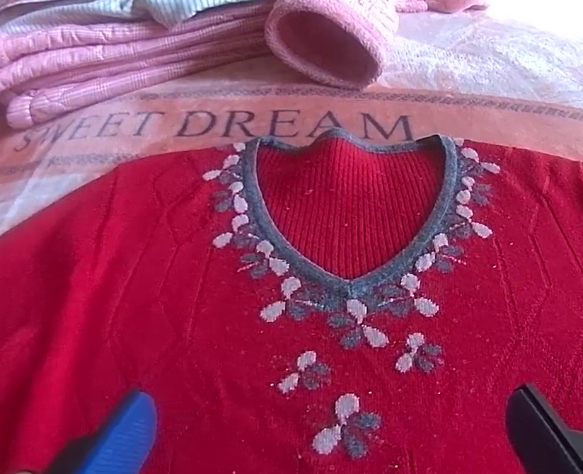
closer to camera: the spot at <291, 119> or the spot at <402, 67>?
the spot at <291, 119>
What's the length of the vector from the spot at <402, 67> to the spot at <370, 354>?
around 33.4 cm
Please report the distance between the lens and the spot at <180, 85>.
around 43.8 cm
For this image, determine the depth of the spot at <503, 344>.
around 19.4 cm
